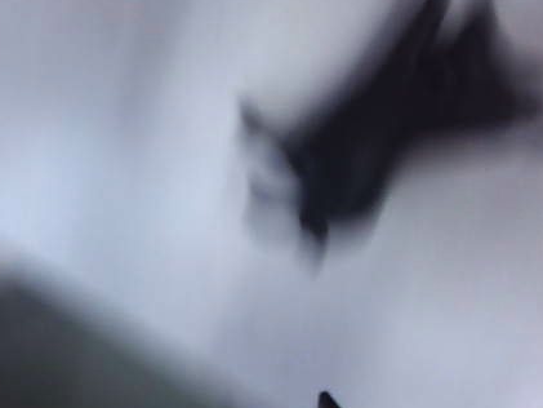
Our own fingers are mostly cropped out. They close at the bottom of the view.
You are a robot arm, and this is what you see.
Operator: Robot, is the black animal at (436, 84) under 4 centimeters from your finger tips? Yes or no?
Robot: no
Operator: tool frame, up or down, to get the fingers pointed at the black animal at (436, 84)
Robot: up
